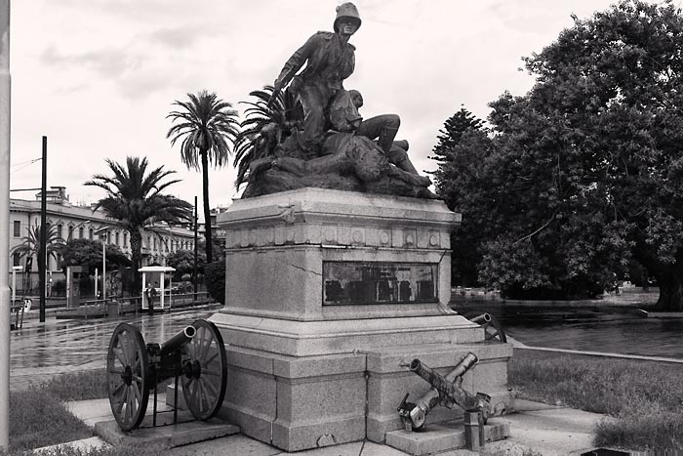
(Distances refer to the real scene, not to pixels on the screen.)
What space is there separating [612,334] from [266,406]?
17.7 metres

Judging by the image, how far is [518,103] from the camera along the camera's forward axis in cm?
2920

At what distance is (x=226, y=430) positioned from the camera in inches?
257

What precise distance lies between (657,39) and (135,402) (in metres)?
26.8

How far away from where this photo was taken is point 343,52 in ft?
25.9

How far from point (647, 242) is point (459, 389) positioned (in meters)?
20.8

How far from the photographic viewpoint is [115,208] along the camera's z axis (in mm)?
40969

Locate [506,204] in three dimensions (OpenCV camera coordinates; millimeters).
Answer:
(7765, -1099, 31906)

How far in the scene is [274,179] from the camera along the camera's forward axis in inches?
294

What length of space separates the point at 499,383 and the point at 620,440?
159 cm

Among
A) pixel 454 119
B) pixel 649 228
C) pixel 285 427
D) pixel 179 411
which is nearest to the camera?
pixel 285 427

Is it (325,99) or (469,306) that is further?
(469,306)

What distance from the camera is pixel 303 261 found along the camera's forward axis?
21.9 feet

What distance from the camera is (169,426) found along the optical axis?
6.46 metres

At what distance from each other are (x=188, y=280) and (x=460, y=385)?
67.3 metres

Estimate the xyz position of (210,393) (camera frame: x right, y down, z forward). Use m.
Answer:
(-1.26, 1.60, 6.54)

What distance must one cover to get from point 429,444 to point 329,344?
4.31 ft

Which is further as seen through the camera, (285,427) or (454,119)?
(454,119)

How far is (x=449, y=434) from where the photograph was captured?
239 inches

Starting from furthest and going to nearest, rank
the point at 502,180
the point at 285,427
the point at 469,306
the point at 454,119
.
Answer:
1. the point at 454,119
2. the point at 469,306
3. the point at 502,180
4. the point at 285,427

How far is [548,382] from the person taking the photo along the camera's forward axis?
9.48m

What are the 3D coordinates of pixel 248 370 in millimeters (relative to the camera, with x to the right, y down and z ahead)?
(-915, 1399, 6676)
